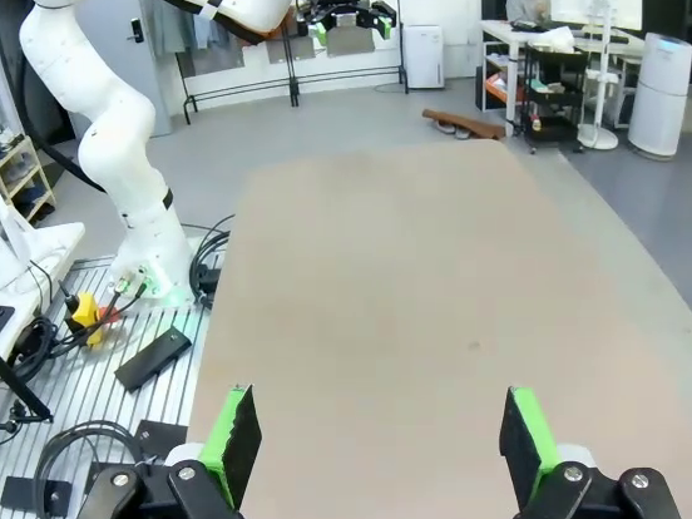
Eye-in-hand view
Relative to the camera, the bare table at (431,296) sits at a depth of 0.63 m.
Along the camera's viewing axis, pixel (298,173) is 0.97 m out.
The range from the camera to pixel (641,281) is 1.79 m.
